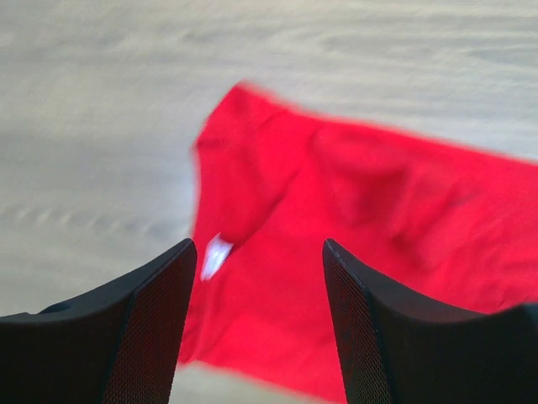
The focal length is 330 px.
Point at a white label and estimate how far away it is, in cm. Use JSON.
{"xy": [217, 250], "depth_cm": 27.8}
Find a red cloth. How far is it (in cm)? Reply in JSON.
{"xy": [441, 216], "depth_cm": 25.3}
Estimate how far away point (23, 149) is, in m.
0.301
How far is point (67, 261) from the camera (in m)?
0.297
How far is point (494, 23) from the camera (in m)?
0.250
